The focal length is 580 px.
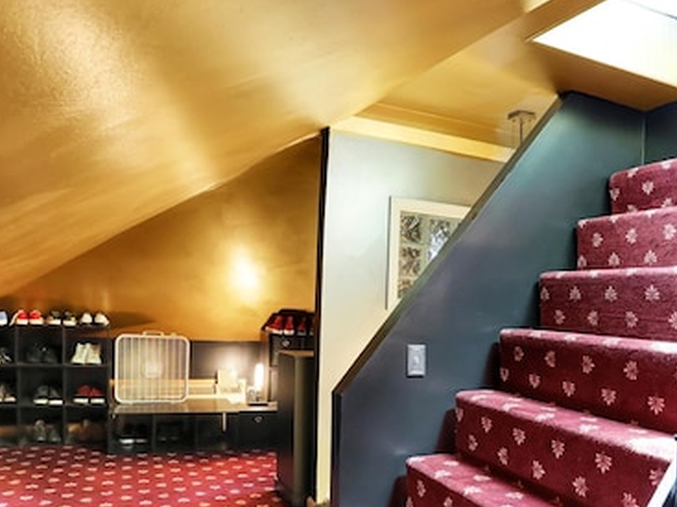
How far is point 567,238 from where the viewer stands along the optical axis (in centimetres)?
272

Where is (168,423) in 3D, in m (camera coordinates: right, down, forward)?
(-1.44, 1.47, 5.08)

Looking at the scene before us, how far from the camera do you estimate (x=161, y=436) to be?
16.4ft

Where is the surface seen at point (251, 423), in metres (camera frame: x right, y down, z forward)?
(-0.75, 1.50, 5.11)

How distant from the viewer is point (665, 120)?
9.33 ft

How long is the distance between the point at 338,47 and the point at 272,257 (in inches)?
152

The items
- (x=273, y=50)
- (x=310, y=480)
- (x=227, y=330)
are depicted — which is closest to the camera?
(x=273, y=50)

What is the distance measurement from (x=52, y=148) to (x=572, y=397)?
71.4 inches

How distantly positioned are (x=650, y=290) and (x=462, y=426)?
0.92 meters

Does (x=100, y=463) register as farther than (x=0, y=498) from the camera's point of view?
Yes

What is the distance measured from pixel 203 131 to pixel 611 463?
67.4 inches

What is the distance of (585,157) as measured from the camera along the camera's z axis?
2800 mm

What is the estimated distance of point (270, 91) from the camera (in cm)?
194

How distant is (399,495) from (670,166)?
6.19 ft

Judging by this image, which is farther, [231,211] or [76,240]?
[231,211]

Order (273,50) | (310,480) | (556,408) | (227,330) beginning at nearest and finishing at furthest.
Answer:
1. (273,50)
2. (556,408)
3. (310,480)
4. (227,330)

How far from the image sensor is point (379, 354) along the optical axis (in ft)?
7.81

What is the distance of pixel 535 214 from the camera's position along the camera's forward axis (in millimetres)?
2667

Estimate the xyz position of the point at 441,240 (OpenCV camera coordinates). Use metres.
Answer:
(0.66, -0.08, 3.63)

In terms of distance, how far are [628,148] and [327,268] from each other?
1.73 m

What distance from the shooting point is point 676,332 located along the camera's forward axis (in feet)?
6.29

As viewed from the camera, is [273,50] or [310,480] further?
[310,480]

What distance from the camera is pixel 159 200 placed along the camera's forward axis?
355cm
